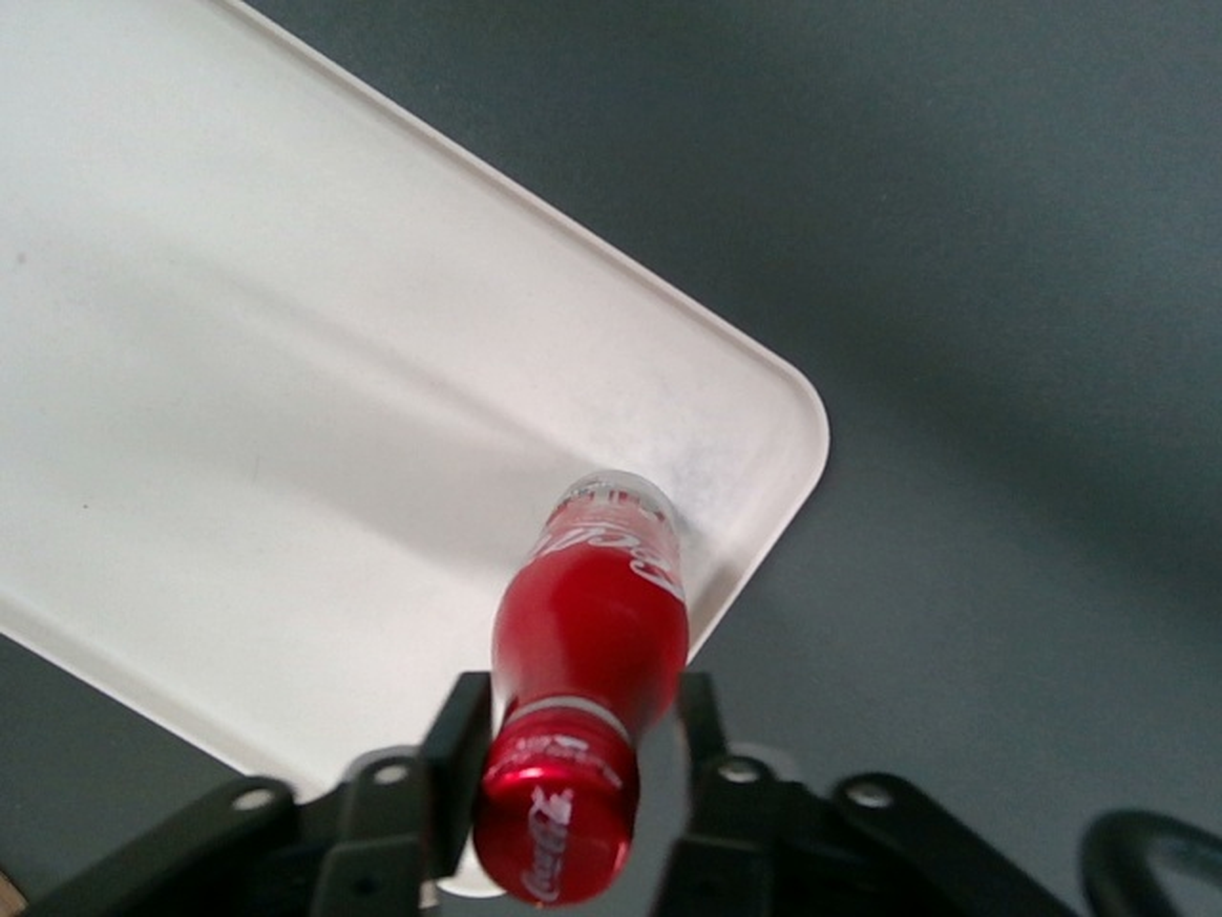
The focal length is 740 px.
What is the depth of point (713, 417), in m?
0.293
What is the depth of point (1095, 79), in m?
0.271
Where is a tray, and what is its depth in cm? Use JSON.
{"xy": [316, 363], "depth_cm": 29.1}
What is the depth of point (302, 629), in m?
0.309
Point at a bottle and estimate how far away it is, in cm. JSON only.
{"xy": [592, 619], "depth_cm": 16.4}
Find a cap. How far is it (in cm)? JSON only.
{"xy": [562, 782], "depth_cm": 11.7}
